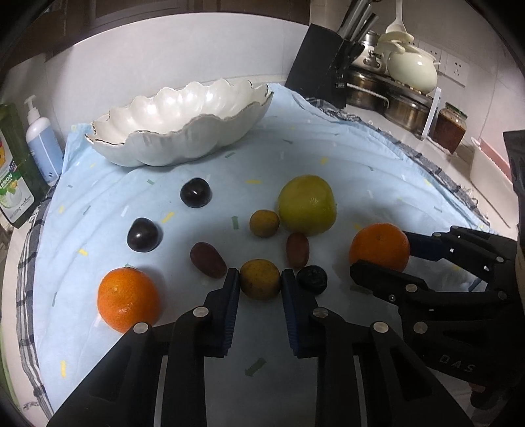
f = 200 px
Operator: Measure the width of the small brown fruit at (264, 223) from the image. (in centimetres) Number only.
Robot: 2.4
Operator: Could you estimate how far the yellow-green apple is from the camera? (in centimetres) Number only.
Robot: 14.0
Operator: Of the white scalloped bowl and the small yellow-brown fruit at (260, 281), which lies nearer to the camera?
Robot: small yellow-brown fruit
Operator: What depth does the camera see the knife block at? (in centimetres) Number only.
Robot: 35.0
